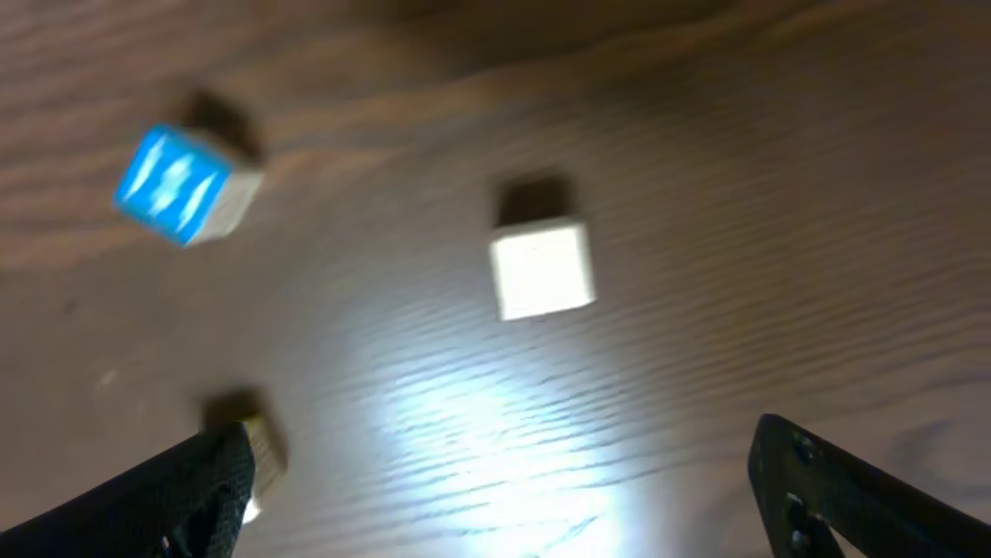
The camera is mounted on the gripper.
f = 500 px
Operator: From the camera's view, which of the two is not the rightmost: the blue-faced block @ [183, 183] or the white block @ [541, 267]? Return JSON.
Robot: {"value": "the blue-faced block"}
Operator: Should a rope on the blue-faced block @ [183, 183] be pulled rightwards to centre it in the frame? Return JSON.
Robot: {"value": "yes"}
